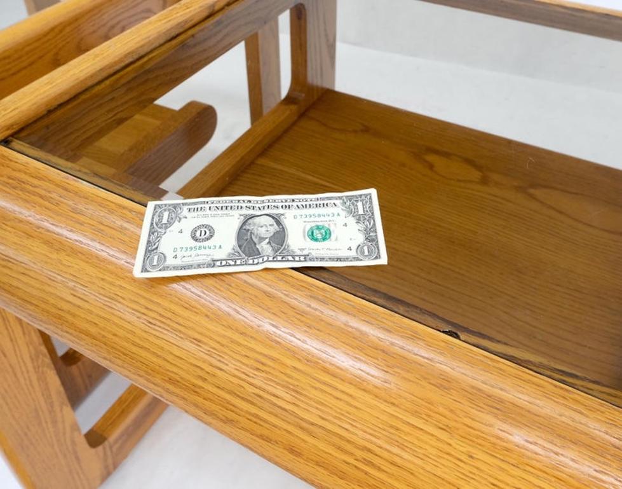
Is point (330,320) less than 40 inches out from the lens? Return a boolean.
True
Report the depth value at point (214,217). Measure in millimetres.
565 millimetres
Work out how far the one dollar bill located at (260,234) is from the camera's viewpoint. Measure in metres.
0.549 metres
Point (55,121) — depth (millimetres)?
624 millimetres
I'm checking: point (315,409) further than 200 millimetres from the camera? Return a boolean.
True
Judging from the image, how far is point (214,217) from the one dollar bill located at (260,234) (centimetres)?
3.6 centimetres
